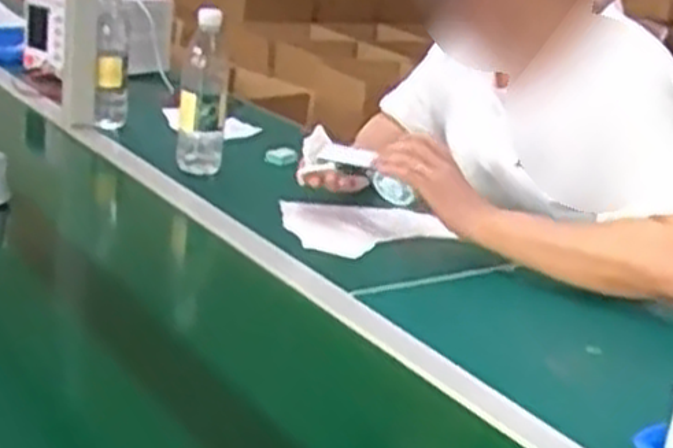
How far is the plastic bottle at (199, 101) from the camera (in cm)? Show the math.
Edges: (210, 6), (197, 175)
Physical size ~ 24.0 cm
Size in the image = sqrt((210 - 197)**2 + (175 - 6)**2) = 169 px
Focal length ~ 1030 px
Depth = focal length * physical size / size in the image = 1030 * 24.0 / 169 = 146.3 cm
